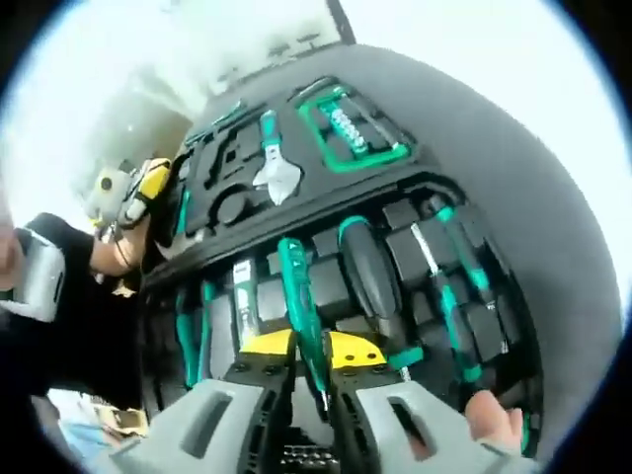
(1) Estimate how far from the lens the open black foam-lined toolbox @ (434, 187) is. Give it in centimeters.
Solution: 13.7
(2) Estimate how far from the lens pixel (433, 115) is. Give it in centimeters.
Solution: 18.9
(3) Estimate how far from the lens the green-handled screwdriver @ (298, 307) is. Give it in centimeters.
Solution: 12.7
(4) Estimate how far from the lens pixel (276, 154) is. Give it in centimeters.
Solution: 21.6
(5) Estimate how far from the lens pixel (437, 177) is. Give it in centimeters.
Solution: 13.6
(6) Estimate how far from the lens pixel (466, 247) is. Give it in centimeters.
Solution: 11.0
